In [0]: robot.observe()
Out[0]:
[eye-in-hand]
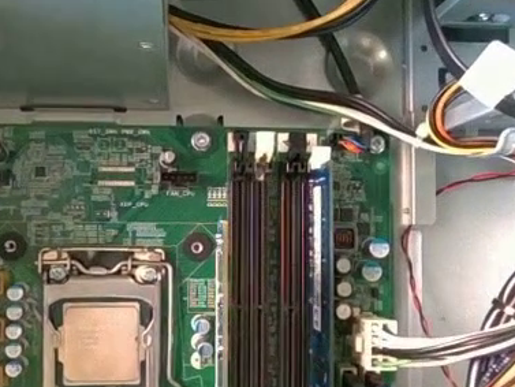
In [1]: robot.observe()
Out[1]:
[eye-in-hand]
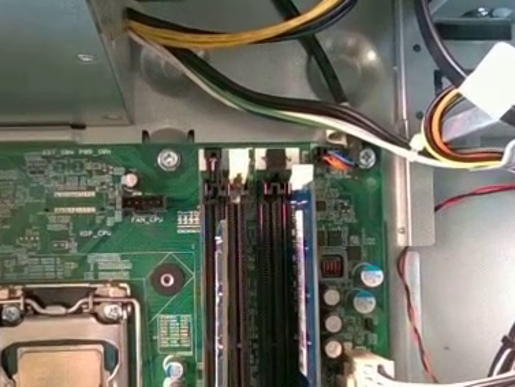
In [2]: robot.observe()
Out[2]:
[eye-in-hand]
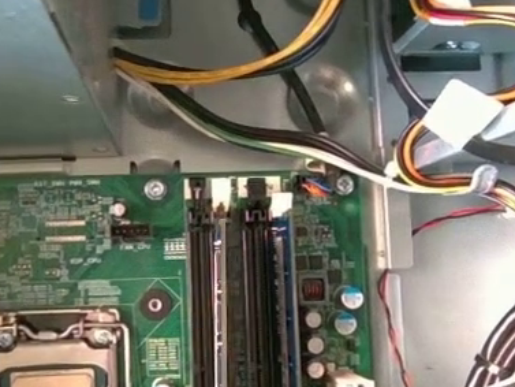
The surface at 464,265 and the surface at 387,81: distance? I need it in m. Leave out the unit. 0.083
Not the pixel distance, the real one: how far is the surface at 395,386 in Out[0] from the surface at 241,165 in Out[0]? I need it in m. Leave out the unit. 0.116
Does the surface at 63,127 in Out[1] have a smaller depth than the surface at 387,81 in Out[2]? Yes.
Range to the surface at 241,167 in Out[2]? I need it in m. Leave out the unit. 0.221
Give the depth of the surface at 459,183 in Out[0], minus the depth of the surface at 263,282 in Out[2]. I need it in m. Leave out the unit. 0.056
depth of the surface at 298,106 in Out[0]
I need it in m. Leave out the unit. 0.228
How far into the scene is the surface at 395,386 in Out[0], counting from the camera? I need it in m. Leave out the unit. 0.236
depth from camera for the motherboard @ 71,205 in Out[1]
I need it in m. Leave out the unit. 0.190
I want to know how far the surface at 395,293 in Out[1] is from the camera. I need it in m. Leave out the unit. 0.214
